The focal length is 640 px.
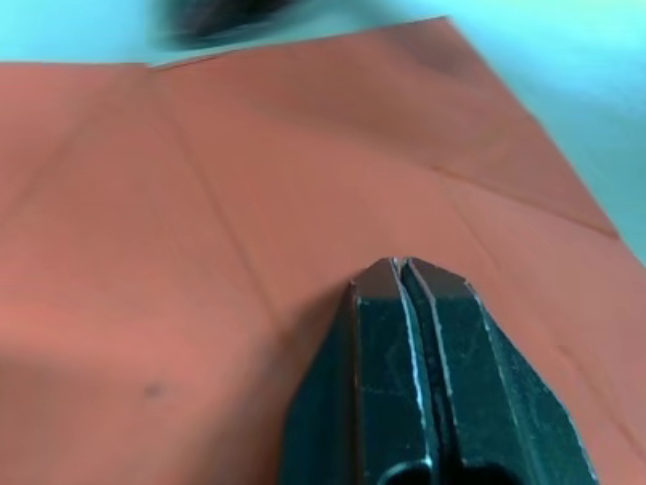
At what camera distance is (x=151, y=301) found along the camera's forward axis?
0.296 feet

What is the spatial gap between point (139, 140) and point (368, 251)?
0.04 m

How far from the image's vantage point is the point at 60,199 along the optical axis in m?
0.09

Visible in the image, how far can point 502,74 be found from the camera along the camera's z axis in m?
0.15

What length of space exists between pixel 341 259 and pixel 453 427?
0.150 feet

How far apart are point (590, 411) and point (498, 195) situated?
0.05 meters

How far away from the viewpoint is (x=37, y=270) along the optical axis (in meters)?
0.09

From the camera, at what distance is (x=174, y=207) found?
0.10 m

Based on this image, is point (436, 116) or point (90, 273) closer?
point (90, 273)

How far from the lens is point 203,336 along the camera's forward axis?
0.294ft

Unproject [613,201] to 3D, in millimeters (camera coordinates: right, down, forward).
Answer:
(61, -9, 129)

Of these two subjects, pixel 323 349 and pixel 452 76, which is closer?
pixel 323 349

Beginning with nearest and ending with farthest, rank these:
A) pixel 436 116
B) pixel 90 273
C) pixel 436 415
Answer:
pixel 436 415, pixel 90 273, pixel 436 116

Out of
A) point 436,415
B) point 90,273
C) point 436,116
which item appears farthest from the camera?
point 436,116

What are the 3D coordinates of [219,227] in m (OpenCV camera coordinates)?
(-0.016, -0.002, 0.100)

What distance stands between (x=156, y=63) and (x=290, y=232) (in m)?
0.04

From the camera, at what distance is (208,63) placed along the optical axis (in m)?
0.12

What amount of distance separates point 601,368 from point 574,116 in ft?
0.22

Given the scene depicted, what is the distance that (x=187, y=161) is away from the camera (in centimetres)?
10.5

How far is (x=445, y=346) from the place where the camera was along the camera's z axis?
2.76 inches

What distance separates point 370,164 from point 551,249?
1.47 inches

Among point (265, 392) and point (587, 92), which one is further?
point (587, 92)

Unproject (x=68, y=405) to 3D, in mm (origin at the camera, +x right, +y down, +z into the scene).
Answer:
(-32, 20, 80)
